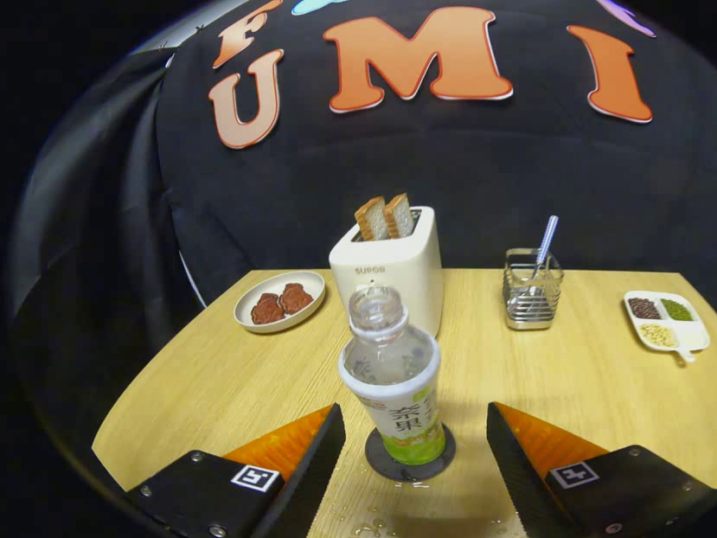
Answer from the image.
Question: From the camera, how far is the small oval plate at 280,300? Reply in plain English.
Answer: The distance from the camera to the small oval plate at 280,300 is 55.7 cm.

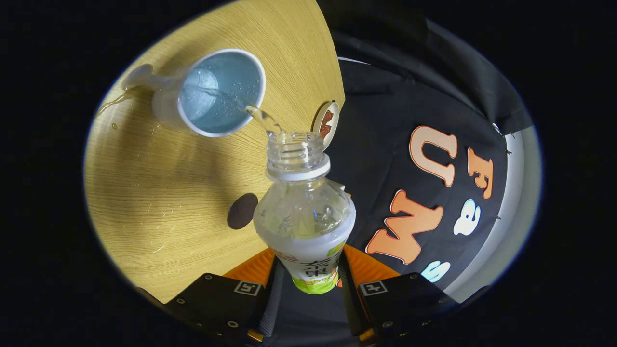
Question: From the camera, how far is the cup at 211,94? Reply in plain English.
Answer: The distance from the camera to the cup at 211,94 is 13.6 cm.

